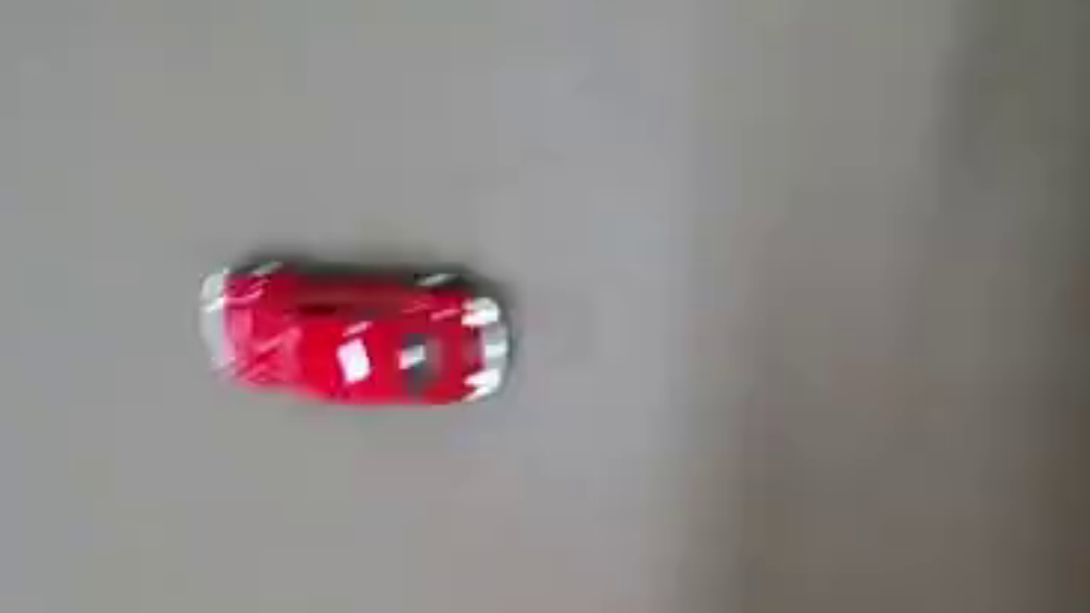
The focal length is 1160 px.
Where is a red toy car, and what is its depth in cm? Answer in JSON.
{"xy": [287, 325], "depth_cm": 42.8}
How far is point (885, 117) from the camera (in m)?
0.384
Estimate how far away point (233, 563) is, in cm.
51.9
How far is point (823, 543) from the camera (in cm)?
45.8
